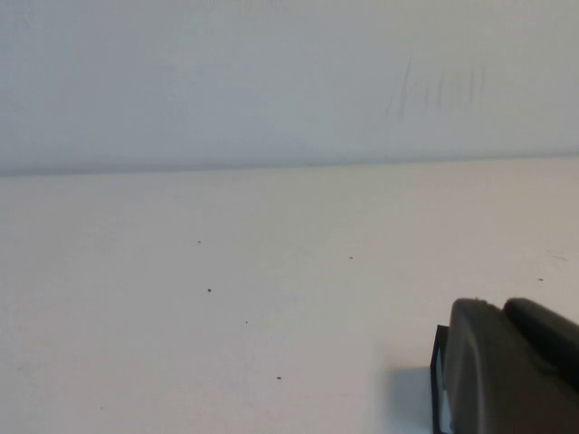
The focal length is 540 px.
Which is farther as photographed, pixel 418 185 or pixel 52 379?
pixel 418 185

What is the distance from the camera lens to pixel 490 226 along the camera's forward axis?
1.898 ft

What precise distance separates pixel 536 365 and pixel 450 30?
1.995 ft

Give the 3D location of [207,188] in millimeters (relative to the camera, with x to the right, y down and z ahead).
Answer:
(-100, -46, 697)

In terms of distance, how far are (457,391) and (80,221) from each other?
582 mm

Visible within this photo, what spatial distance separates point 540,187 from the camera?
0.67 m

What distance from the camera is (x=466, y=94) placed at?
2.184 ft

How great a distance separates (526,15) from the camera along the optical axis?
621mm

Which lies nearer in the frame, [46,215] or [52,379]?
[52,379]

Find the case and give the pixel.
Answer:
[439,380]

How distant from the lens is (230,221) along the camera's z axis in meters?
0.62

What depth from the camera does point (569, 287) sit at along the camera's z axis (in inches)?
18.67

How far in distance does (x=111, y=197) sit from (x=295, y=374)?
383 millimetres

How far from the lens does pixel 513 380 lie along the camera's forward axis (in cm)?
8.2

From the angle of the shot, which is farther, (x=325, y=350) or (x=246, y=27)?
(x=246, y=27)

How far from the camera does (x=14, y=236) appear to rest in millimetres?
598

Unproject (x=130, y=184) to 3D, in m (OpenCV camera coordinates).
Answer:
(-0.202, -0.052, 0.715)

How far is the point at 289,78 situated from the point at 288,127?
0.06 meters
